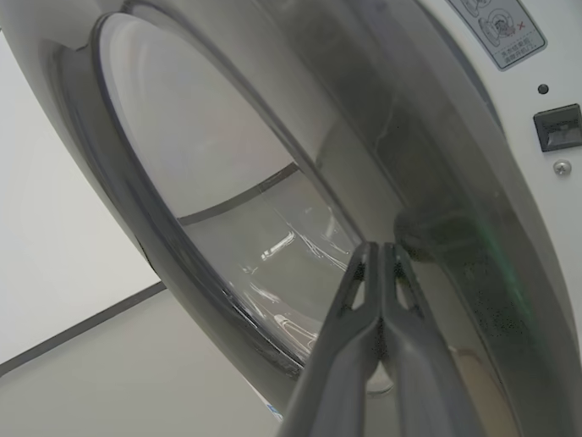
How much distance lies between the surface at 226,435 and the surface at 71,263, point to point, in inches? ~41.6 in
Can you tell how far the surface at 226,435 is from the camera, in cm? I'd estimate 81.9 cm.
